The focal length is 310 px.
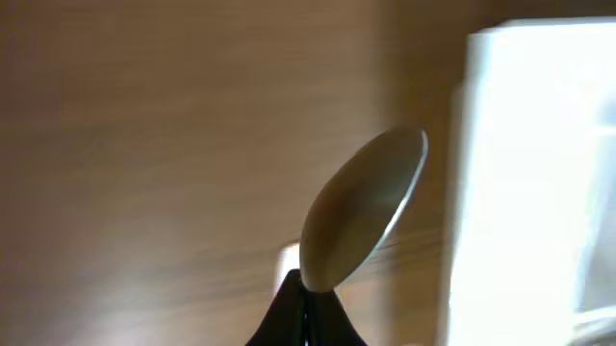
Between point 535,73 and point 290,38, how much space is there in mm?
185

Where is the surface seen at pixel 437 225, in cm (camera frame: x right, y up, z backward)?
(10.6, -4.3, -25.7)

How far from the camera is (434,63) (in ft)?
0.72

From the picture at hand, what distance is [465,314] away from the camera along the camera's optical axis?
0.29m

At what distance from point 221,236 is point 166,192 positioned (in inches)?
1.90

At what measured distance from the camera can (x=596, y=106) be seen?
24.7 cm

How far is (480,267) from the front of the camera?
0.28 meters

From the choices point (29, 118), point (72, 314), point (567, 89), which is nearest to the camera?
point (29, 118)

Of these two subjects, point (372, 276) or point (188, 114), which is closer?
point (188, 114)

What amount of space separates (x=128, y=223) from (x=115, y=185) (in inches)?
1.05

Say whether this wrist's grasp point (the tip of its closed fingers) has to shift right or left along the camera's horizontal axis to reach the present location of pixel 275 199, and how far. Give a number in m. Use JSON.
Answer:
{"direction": "left", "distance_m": 0.023}

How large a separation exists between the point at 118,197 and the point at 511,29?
256mm

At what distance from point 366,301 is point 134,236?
18.7 centimetres

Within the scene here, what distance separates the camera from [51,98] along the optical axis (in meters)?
0.18

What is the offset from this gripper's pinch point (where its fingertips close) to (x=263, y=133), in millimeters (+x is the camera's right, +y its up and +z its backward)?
(-29, 61, -112)

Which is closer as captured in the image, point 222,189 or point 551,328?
point 222,189

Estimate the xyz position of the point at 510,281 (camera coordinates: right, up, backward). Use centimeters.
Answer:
(19.0, -10.1, -29.2)

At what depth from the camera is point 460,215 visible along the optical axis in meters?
0.26

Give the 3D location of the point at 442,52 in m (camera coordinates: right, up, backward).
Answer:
(0.093, 0.085, -0.217)

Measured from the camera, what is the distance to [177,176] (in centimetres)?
20.3

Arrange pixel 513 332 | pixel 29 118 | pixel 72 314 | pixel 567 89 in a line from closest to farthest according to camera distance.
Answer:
1. pixel 29 118
2. pixel 72 314
3. pixel 567 89
4. pixel 513 332

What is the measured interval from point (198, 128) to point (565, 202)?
314 mm

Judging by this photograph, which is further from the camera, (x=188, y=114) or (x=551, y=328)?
(x=551, y=328)

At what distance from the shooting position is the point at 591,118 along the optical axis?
25.2 centimetres

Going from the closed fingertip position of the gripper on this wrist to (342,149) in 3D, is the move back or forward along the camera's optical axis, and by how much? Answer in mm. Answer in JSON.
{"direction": "forward", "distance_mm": 126}

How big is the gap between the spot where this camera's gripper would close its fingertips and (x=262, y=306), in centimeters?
16.7

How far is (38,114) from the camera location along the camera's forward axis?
0.582ft
